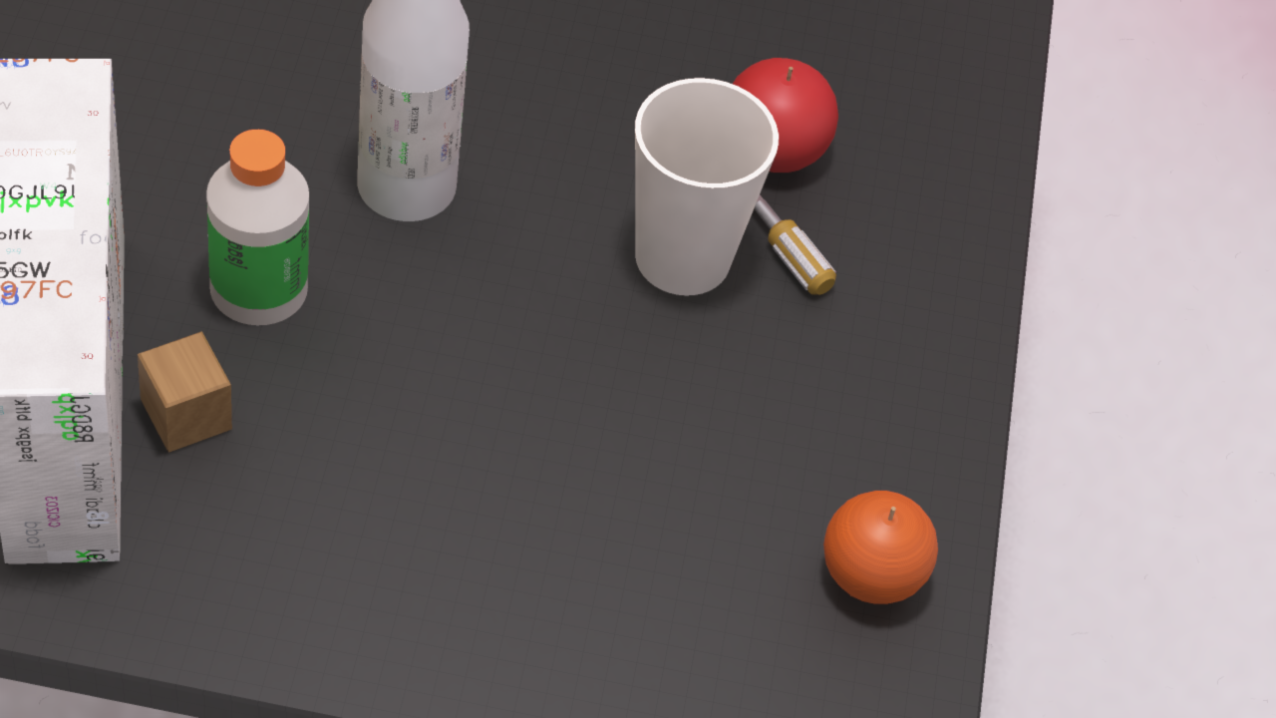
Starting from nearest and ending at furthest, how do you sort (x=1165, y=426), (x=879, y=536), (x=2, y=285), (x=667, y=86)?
(x=2, y=285), (x=879, y=536), (x=667, y=86), (x=1165, y=426)

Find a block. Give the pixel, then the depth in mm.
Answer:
[184, 391], 1475 mm

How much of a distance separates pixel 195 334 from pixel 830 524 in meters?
0.366

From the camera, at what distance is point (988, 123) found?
1.718 m

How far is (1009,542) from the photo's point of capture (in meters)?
2.262

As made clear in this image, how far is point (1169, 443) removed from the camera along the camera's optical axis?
234.1 centimetres

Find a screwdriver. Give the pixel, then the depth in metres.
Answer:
(797, 251), 1.613 metres

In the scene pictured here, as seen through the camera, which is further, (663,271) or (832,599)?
(663,271)

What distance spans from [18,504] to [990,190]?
0.635 metres

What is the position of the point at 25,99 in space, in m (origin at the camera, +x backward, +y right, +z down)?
(-1.442, -0.326, -0.138)

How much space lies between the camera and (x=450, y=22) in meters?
1.506

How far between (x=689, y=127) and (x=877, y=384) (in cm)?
18.7

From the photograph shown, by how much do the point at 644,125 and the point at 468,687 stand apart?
341 millimetres

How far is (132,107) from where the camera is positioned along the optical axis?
5.415 feet

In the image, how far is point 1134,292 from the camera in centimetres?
243.7

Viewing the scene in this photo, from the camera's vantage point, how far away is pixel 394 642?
57.03 inches

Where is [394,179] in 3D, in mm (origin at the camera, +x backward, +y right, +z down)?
(-1590, -143, -106)

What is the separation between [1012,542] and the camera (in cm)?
226.2

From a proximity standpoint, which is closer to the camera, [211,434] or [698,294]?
[211,434]
